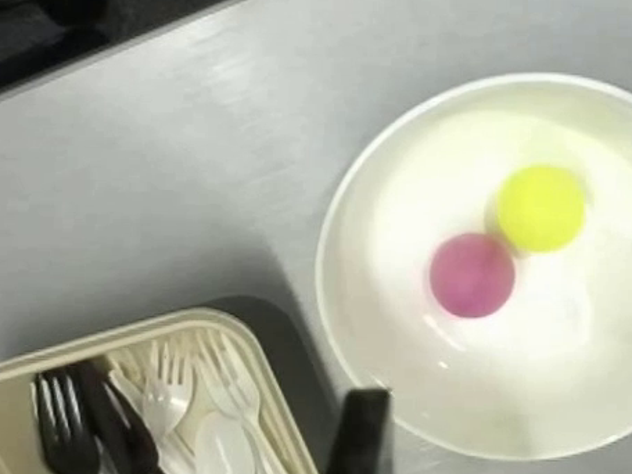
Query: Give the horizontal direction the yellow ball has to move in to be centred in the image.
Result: left
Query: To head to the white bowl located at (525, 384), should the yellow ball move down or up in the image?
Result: down
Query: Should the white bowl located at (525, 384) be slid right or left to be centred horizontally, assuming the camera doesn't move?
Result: left
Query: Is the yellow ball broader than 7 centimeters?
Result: no
